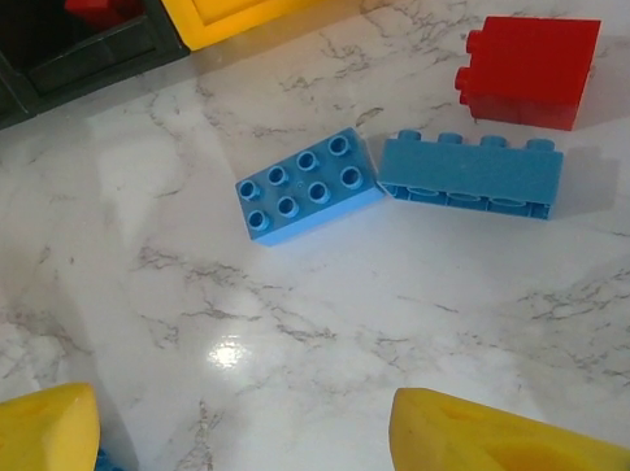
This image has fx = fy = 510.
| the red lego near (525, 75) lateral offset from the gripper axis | 103 mm to the right. |
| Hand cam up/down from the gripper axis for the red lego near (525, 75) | Up. |
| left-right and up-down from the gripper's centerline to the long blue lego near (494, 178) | 91 mm to the right and 7 mm up. |
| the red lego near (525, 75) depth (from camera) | 188 mm. |
